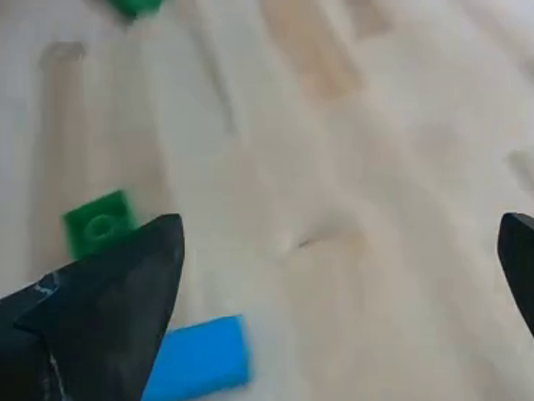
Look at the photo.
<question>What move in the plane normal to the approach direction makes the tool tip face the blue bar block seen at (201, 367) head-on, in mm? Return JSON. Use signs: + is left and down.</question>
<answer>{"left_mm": 52, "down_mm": 83}</answer>
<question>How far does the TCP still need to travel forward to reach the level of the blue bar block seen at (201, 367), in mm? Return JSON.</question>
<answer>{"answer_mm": 44}</answer>
